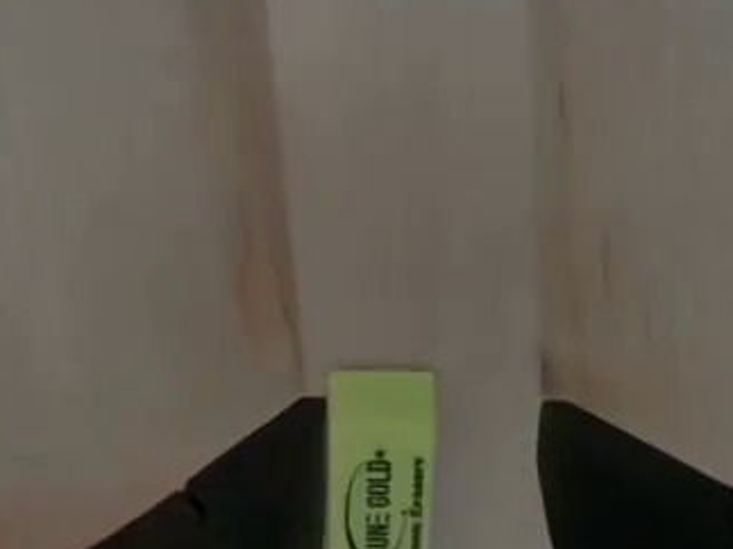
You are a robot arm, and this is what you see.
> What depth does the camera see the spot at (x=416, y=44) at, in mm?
134
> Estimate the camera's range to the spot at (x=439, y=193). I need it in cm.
13.8
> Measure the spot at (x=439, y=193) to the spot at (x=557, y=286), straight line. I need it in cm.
2.9
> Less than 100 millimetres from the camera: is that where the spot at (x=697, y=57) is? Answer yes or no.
No.
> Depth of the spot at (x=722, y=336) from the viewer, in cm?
14.4
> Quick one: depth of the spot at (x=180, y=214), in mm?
138
